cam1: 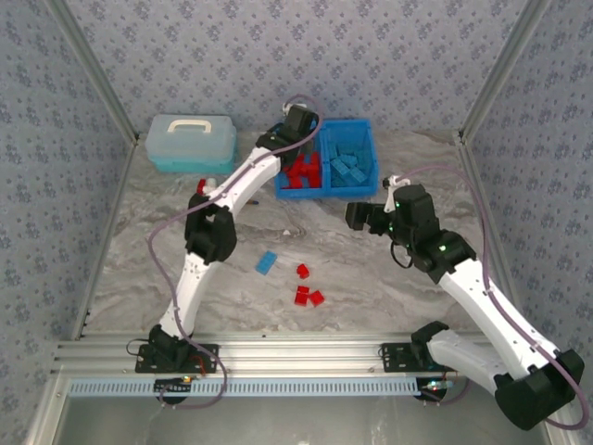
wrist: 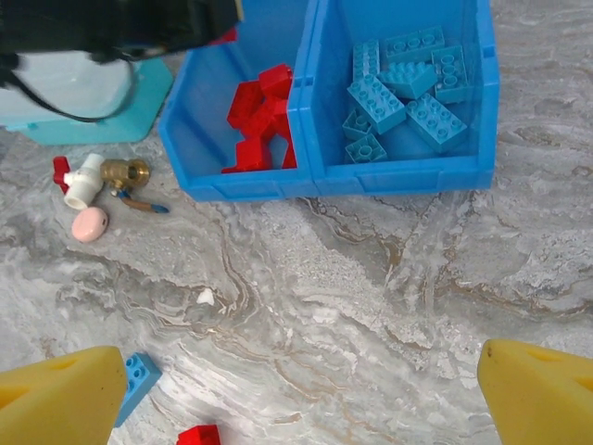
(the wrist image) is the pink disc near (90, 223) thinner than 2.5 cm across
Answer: No.
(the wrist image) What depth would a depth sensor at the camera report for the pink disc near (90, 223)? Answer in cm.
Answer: About 47.3 cm.
